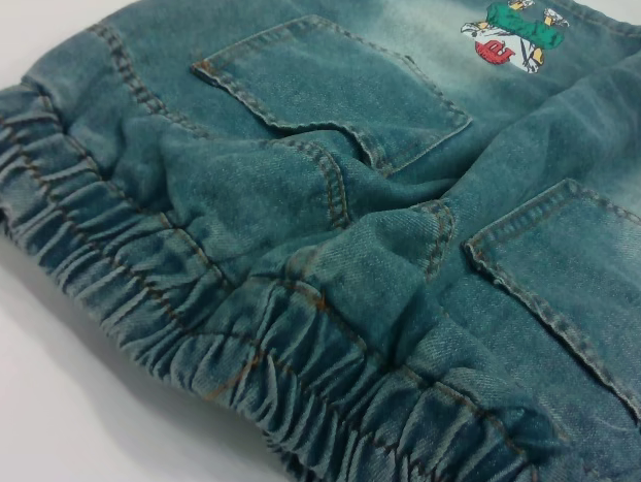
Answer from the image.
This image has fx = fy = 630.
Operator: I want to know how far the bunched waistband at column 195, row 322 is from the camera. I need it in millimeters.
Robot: I'd say 218 mm.
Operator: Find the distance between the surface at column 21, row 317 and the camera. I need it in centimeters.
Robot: The depth is 21 cm.
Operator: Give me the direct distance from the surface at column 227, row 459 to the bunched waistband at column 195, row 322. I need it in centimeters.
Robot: Best guess: 5 cm.
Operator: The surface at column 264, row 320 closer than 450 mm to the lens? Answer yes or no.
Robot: Yes.
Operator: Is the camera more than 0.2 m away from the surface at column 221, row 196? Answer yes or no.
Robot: Yes.
